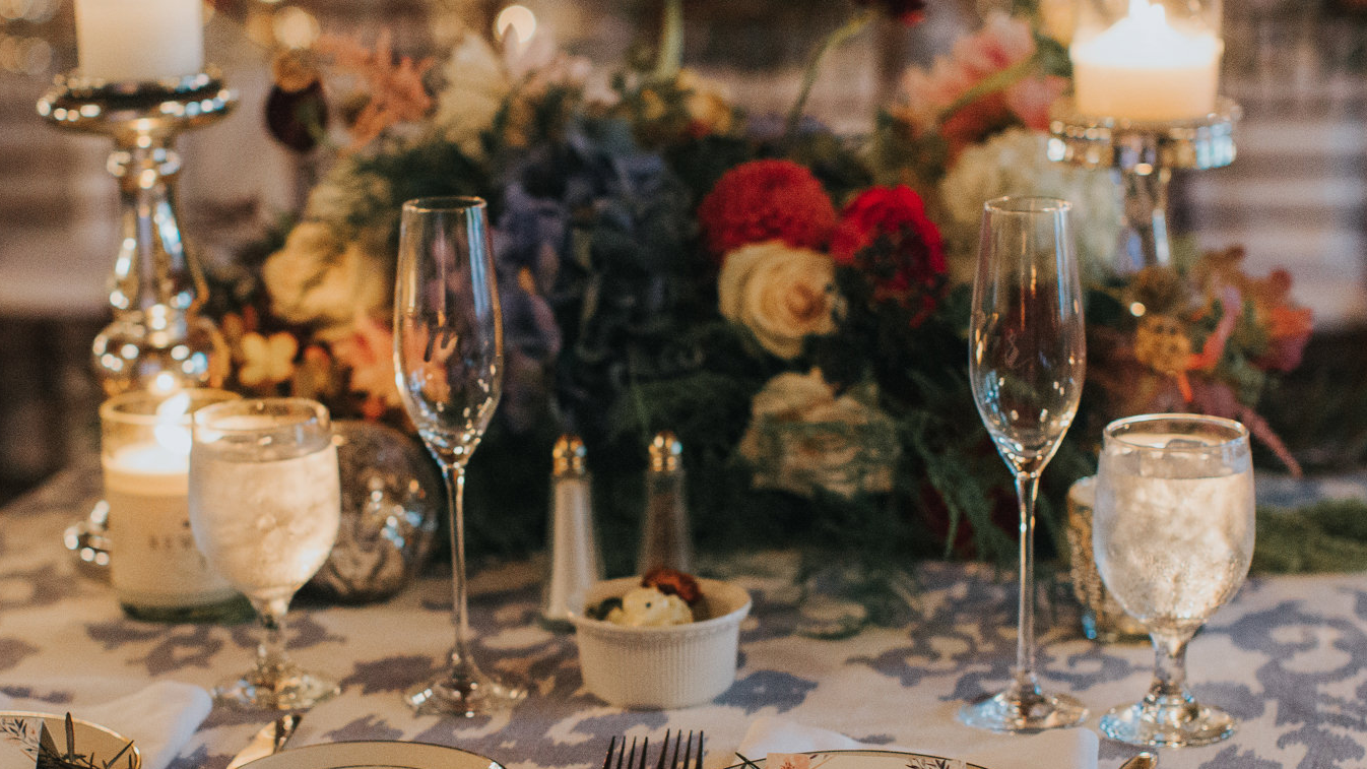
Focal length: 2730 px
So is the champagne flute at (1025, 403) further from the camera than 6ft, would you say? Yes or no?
No.
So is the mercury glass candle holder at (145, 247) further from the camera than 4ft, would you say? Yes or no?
Yes.
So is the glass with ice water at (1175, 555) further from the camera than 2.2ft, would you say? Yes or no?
Yes.
